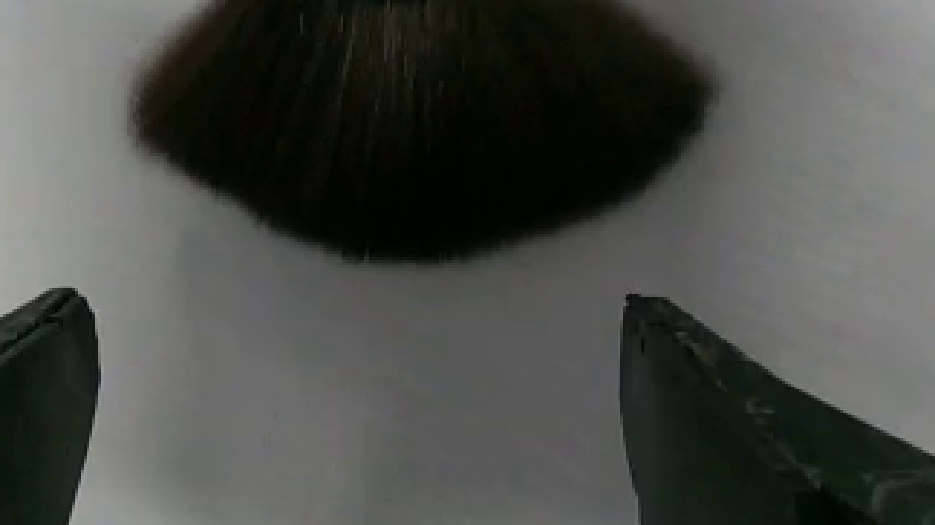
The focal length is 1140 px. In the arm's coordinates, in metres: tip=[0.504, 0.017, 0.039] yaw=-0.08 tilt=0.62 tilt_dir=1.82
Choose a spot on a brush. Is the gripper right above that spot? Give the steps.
Brush: pixel (411, 93)
Where the gripper would land: (390, 264)
Error right in the image ≈ 0.004 m
Error up in the image ≈ 0.027 m
Image right, in the arm's axes = (cos(yaw), sin(yaw)) = (cos(-0.08), sin(-0.08)) = (0.997, -0.080)
Image up, in the arm's axes = (-sin(yaw), cos(yaw)) = (0.080, 0.997)
Move = error right · image right + error up · image up = 0.004 · (0.997, -0.080) + 0.027 · (0.080, 0.997) = (0.006, 0.027) m
Goal = tip + move = (0.504, 0.017) + (0.006, 0.027) = (0.510, 0.044) m
Length of the move = √(0.006² + 0.027²) = 0.028 m
Lined up (within 0.02 m)? 0.028 ≥ 0.02, so no
